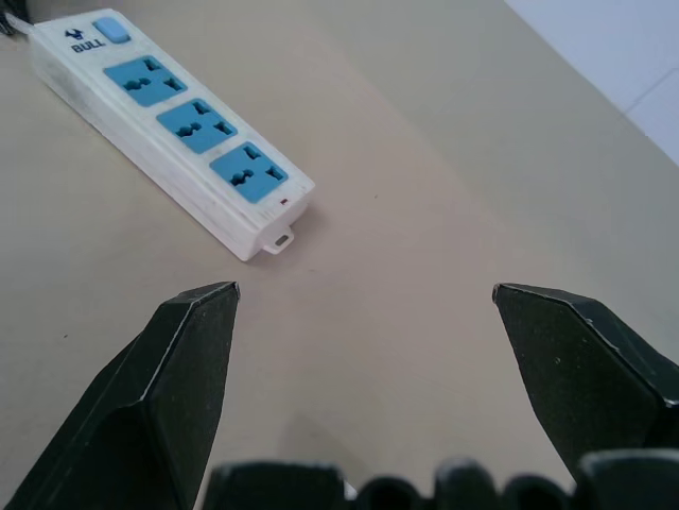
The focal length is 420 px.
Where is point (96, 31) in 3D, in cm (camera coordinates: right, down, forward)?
(-13.8, -12.9, 24.1)

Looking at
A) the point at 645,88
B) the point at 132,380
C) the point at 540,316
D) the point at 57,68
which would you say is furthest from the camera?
the point at 645,88

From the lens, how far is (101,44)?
23.8cm

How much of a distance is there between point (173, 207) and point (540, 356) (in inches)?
8.57

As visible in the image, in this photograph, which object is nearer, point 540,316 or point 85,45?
point 540,316

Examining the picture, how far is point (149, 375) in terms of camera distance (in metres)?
0.06

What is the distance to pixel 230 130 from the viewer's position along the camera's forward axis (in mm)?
245

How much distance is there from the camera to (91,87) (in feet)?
0.74

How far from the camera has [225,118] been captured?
247 millimetres

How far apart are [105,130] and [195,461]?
0.747 feet

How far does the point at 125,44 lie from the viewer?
24.6 cm

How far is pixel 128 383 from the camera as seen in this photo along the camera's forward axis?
60mm

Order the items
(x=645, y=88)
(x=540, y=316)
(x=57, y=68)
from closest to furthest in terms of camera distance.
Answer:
(x=540, y=316)
(x=57, y=68)
(x=645, y=88)

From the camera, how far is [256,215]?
224mm

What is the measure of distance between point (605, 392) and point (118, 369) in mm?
75

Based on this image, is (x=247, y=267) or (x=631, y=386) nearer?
(x=631, y=386)

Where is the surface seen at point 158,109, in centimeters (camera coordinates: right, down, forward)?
(-9.7, -7.9, 23.1)

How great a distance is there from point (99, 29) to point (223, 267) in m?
0.16

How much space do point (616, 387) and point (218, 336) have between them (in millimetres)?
72

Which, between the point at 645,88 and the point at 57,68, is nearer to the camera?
the point at 57,68

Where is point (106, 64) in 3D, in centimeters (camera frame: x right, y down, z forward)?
(-12.7, -10.6, 23.2)

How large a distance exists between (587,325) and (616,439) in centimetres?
1.7

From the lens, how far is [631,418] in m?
0.06
